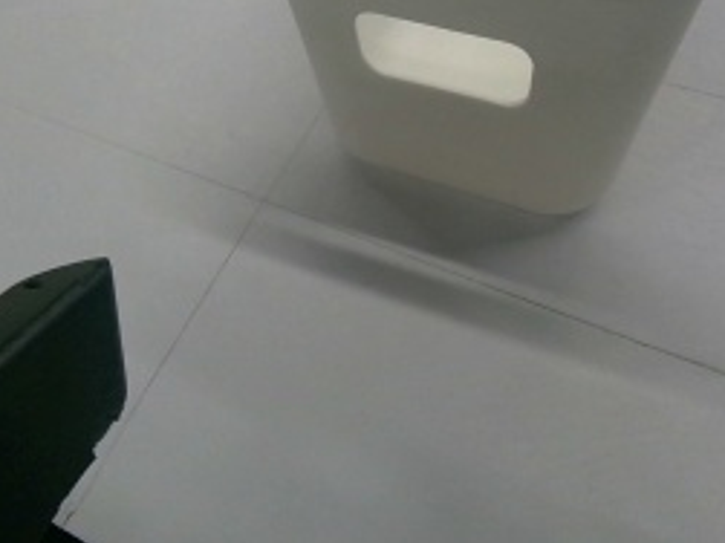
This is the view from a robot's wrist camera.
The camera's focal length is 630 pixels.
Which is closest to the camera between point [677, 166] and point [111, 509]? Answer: point [111, 509]
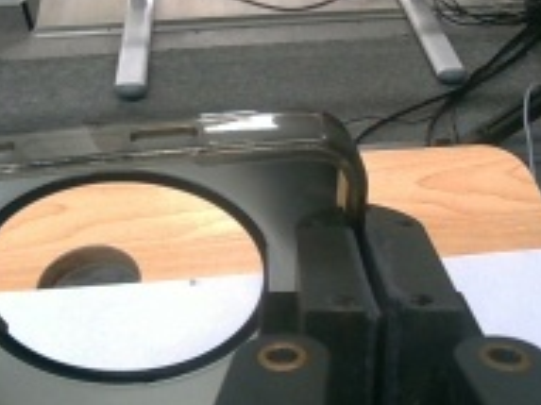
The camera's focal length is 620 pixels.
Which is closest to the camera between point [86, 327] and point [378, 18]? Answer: point [86, 327]
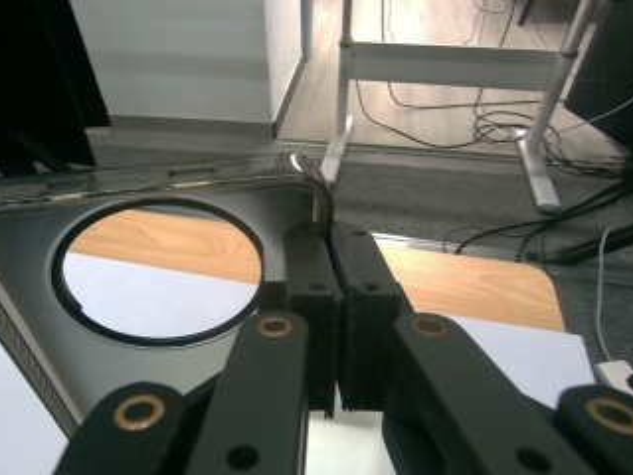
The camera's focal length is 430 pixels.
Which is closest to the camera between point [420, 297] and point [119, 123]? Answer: point [420, 297]
